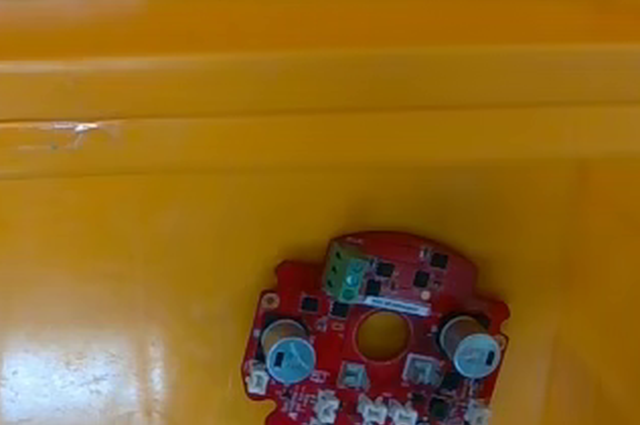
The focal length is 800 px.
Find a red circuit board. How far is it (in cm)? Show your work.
Location: (373, 353)
Edges: (253, 325), (494, 382)
Size in pixels = √((494 − 253)² + (382 − 325)²) = 248 px
Actual size ≈ 8.8 cm
Depth = focal length × actual size / size in pixels = 800 × 8.8 / 248 = 28.4 cm
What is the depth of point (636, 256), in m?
0.237
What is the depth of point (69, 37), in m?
0.198
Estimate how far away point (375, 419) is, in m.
0.279
